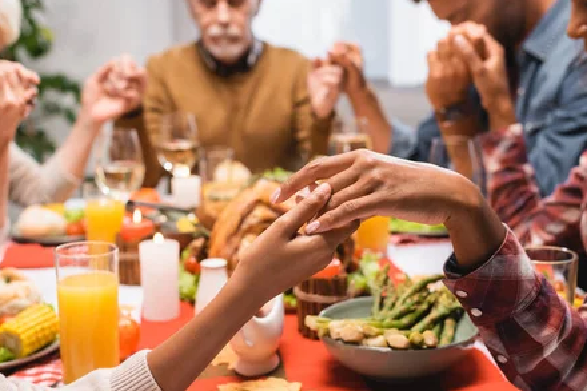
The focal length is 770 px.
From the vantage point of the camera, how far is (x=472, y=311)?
101cm

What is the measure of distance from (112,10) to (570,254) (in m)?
3.88

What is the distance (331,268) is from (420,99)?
316 cm

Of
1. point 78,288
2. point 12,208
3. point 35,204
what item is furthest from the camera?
point 12,208

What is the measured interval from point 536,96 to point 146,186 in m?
1.52

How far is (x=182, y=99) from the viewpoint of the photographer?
3516 mm

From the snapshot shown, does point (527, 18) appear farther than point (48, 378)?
Yes

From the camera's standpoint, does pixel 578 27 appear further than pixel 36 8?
No

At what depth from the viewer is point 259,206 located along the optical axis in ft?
5.15

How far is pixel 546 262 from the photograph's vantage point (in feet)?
4.31

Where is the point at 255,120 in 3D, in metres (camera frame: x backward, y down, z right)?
(-3.54, -0.34, -0.17)

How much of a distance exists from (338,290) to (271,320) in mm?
244

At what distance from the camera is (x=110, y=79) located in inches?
105

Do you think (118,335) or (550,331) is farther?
(118,335)

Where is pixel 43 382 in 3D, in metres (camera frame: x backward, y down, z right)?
(-1.21, 0.29, -0.39)

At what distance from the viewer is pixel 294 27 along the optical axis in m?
4.67

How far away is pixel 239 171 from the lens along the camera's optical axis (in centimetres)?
248

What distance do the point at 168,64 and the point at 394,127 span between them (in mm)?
1141

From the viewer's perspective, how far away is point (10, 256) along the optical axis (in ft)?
6.44

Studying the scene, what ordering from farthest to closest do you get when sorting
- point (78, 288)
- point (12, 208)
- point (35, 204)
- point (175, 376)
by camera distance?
1. point (12, 208)
2. point (35, 204)
3. point (78, 288)
4. point (175, 376)

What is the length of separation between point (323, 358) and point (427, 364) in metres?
0.22

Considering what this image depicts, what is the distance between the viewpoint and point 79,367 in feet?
3.95

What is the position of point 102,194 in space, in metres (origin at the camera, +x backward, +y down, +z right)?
(-2.02, 0.00, -0.50)
